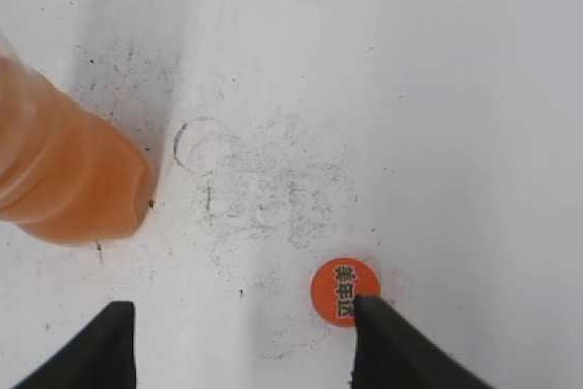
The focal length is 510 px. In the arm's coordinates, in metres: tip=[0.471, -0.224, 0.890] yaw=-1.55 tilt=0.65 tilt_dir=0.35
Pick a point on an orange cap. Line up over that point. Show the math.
Orange cap: pixel (342, 280)
Spot straight below the gripper: (299, 333)
Gap right in the image ≈ 0.019 m
Gap up in the image ≈ 0.023 m
Image right, in the arm's axes = (cos(yaw), sin(yaw)) = (cos(-1.55), sin(-1.55)) = (0.021, -1.000)
Image up, in the arm's axes = (-sin(yaw), cos(yaw)) = (1.000, 0.021)
Move = gap right * image right + gap up * image up = 0.019 * (0.021, -1.000) + 0.023 * (1.000, 0.021) = (0.023, -0.019) m
Goal = tip + move = (0.471, -0.224) + (0.023, -0.019) = (0.494, -0.243) m
Distance to move = sqrt(0.023^2 + (-0.019)^2) = 0.030 m
Lined up to begin with (within 0.02 m)? 0.030 >= 0.02, so no
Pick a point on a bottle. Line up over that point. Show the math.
Bottle: pixel (6, 149)
Spot straight below the gripper: (299, 333)
Gap right in the image ≈ -0.074 m
Gap up in the image ≈ 0.056 m
Image right, in the arm's axes = (cos(yaw), sin(yaw)) = (cos(-1.55), sin(-1.55)) = (0.021, -1.000)
Image up, in the arm's axes = (-sin(yaw), cos(yaw)) = (1.000, 0.021)
Move = gap right * image right + gap up * image up = -0.074 * (0.021, -1.000) + 0.056 * (1.000, 0.021) = (0.054, 0.075) m
Goal = tip + move = (0.471, -0.224) + (0.054, 0.075) = (0.525, -0.149) m
Distance to move = sqrt(0.054^2 + 0.075^2) = 0.092 m
Lined up to begin with (within 0.02 m)? 0.092 >= 0.02, so no
